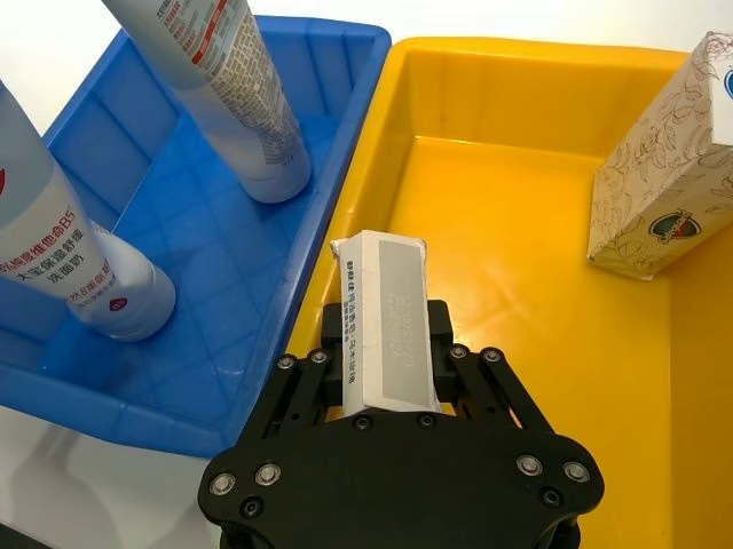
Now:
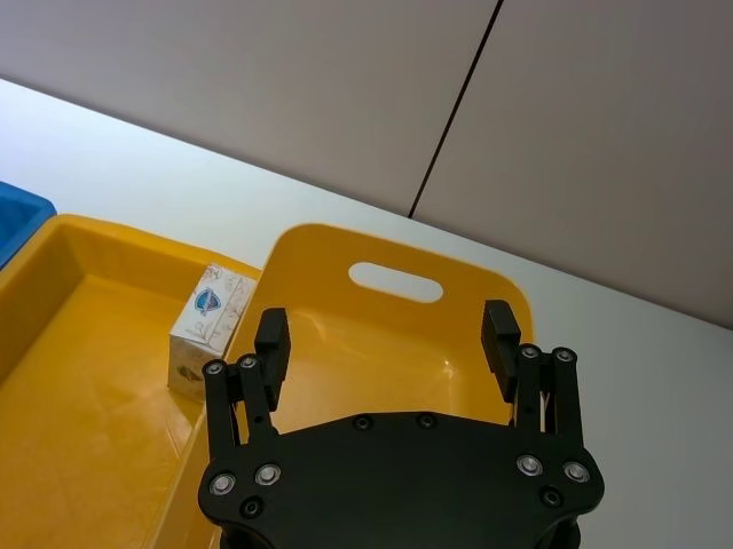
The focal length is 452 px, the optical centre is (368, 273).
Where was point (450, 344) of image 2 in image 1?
out of view
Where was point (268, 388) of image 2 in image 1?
on the gripper
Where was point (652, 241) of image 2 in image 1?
out of view
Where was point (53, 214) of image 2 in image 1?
[391, 43]
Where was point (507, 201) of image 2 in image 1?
out of view
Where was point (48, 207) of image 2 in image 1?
[383, 35]
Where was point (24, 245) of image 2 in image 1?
[374, 87]
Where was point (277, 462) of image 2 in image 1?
on the gripper
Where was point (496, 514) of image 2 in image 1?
on the gripper
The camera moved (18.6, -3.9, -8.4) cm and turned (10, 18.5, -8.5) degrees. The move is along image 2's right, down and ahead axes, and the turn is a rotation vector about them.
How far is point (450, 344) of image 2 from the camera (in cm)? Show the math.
In image 1: out of view, so can't triangulate
Estimated depth ≈ 41.2 cm
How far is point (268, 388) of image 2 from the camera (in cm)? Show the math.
In image 1: it moves with the camera, so can't triangulate
Estimated depth ≈ 15.1 cm
